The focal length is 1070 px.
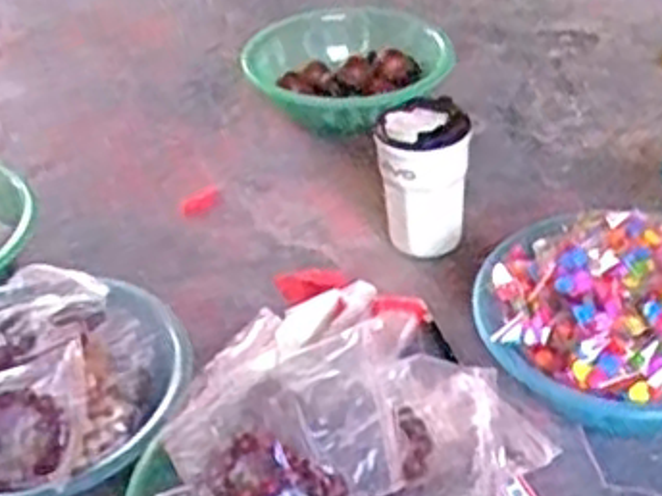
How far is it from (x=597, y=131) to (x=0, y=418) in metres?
0.700

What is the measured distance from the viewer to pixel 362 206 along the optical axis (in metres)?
1.081

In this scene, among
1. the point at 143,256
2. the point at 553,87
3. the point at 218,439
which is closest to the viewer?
the point at 218,439

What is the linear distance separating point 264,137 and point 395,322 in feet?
1.491

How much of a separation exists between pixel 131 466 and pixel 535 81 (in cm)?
69.7

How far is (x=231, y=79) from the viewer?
1.291 m

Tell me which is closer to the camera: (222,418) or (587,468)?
(222,418)

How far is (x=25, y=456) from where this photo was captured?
2.684ft

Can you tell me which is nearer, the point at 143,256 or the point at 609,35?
the point at 143,256

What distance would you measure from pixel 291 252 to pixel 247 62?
294 mm

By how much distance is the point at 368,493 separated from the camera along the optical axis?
67.9 cm

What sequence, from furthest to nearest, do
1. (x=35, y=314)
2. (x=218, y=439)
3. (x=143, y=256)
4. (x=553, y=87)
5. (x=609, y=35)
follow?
(x=609, y=35)
(x=553, y=87)
(x=143, y=256)
(x=35, y=314)
(x=218, y=439)

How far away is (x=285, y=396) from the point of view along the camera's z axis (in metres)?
0.727

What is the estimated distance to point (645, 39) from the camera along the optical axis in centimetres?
136.3

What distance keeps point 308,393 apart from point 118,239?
1.487 feet

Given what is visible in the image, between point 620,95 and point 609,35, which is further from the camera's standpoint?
point 609,35

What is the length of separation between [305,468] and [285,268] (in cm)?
39.4

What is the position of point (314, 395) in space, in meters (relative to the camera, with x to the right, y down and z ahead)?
(-0.011, 0.101, 0.742)

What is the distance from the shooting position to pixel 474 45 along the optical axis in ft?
4.255

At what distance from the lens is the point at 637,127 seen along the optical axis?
1177 mm

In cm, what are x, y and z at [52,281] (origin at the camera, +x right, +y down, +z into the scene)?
(-23.1, 2.8, 91.3)

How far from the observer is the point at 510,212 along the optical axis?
3.638 ft

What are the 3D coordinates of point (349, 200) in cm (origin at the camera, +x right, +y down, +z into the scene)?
(1.9, -4.8, 108.7)
